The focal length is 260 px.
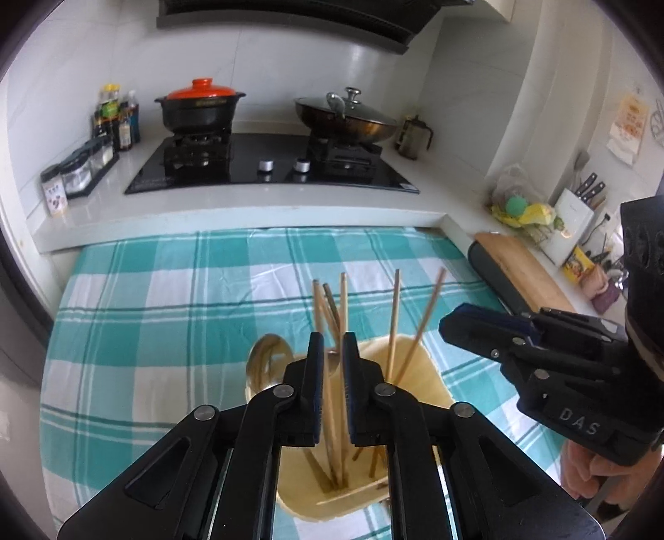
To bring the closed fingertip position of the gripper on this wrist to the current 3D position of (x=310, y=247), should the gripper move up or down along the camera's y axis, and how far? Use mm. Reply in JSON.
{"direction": "up", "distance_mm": 86}

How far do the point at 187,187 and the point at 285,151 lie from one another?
1.087 feet

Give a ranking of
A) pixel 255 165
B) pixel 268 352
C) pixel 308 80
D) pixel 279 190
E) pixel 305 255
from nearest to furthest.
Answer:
pixel 268 352 < pixel 305 255 < pixel 279 190 < pixel 255 165 < pixel 308 80

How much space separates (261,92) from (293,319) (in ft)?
2.734

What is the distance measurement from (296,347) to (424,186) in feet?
2.118

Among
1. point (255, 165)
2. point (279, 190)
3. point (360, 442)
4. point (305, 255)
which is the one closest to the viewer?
point (360, 442)

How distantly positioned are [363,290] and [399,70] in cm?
96.9

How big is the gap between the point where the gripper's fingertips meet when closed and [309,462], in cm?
18.4

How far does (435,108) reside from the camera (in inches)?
32.36

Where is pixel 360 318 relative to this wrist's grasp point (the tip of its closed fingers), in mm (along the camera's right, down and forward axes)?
(48, 33, 260)

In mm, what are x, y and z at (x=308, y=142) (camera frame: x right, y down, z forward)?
(-73, -448, 788)

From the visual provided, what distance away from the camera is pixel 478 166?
0.712 metres

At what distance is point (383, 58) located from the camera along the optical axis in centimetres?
73.5

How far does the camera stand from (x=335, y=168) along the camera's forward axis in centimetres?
65.2

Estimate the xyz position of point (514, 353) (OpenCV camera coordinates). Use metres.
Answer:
(0.087, 0.037, 0.093)

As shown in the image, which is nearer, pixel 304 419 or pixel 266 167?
pixel 304 419

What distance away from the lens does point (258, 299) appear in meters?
0.375

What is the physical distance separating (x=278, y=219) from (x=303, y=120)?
13.67 inches

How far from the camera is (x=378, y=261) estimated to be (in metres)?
0.502

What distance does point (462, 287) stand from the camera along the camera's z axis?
505mm

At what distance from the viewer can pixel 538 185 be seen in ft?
2.089

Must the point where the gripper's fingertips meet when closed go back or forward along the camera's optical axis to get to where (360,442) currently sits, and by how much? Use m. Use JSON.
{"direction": "back", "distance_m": 0.065}

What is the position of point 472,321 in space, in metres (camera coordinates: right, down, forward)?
(0.078, 0.025, 0.123)

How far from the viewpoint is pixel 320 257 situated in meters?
0.473

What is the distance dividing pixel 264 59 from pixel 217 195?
0.623 metres

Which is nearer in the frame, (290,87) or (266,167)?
(266,167)

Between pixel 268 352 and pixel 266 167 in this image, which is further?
pixel 266 167
